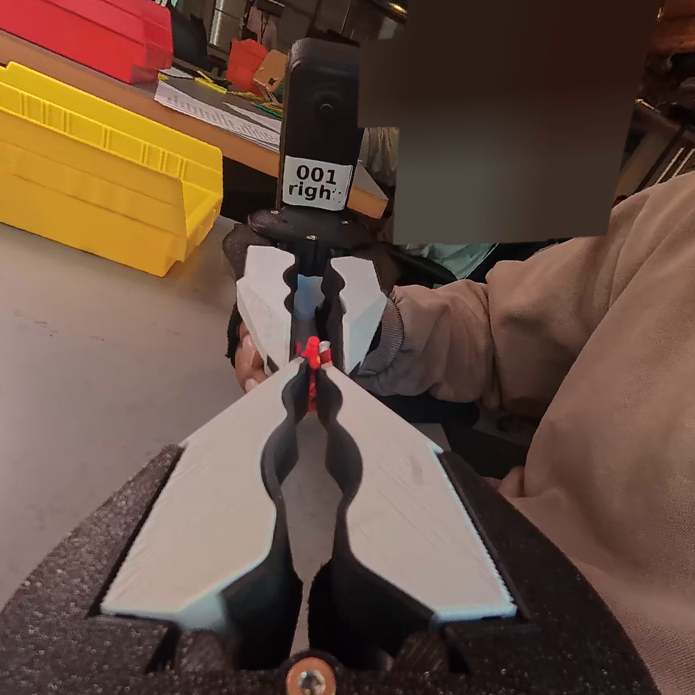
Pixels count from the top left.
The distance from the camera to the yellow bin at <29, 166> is 39 cm.
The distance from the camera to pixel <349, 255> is 25 cm.
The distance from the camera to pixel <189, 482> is 8 cm.
